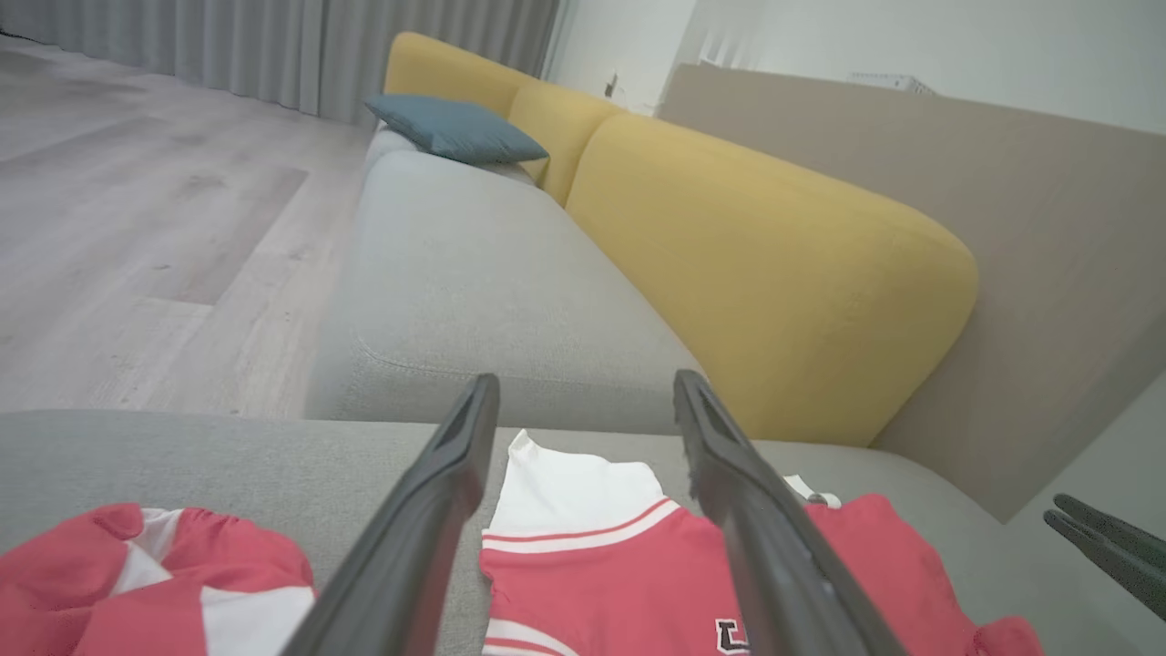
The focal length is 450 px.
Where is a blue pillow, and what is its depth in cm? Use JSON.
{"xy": [455, 130], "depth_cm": 140.9}
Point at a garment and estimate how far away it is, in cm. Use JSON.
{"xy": [204, 561], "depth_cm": 20.4}
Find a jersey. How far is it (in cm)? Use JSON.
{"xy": [605, 563], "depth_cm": 29.5}
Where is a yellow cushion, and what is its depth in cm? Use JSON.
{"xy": [807, 283], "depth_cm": 64.2}
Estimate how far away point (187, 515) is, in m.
0.220
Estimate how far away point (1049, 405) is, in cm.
61.4
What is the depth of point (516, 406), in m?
0.543
